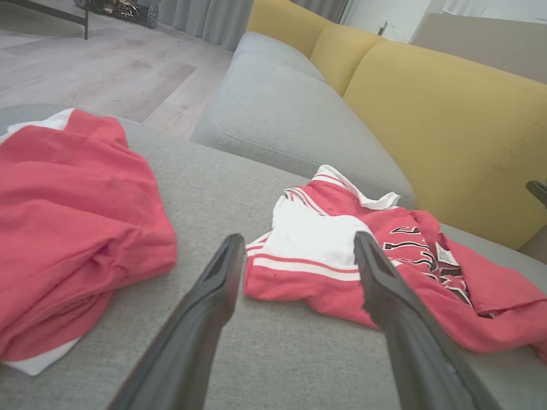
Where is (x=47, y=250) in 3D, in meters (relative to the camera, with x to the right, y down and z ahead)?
(-0.115, 0.023, 0.147)

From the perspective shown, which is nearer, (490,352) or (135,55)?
(490,352)

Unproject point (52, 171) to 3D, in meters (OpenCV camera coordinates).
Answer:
(-0.140, -0.021, 0.185)

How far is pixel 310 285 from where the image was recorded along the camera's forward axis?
213 millimetres

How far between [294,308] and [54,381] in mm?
149

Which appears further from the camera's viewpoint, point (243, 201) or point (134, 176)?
point (243, 201)

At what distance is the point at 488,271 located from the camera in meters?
0.29

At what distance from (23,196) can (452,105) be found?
2.868 ft

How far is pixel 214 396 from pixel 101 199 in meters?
0.14

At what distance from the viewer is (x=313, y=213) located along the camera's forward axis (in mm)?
321

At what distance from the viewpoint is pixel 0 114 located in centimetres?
32.9

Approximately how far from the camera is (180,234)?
0.24 metres

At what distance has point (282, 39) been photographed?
99.50 inches

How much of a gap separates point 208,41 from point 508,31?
10.100 ft

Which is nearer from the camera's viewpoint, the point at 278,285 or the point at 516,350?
the point at 278,285

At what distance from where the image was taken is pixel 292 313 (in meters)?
0.21

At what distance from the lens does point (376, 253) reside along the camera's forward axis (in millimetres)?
87

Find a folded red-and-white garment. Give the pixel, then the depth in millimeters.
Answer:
[40, 216], 161 millimeters

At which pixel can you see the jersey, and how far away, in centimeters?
[501,296], 27.3 centimeters
